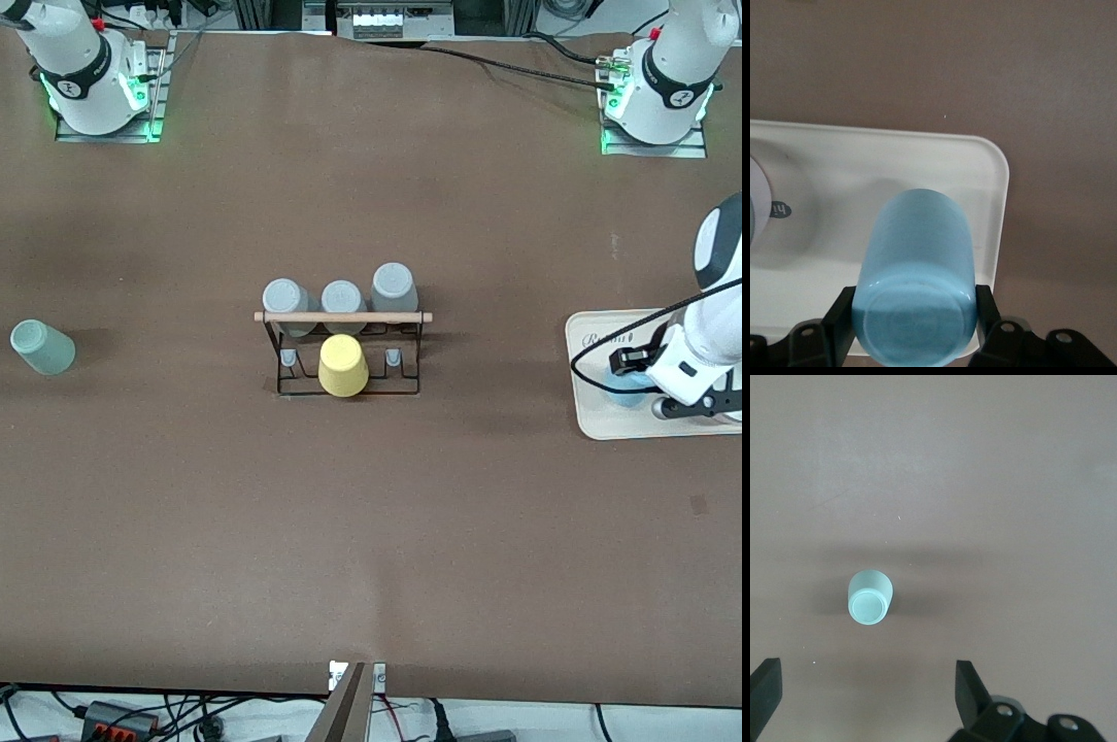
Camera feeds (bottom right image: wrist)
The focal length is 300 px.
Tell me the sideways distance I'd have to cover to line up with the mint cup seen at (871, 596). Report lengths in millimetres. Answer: left by 15mm
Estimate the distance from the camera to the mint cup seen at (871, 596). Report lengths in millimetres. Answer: 422mm
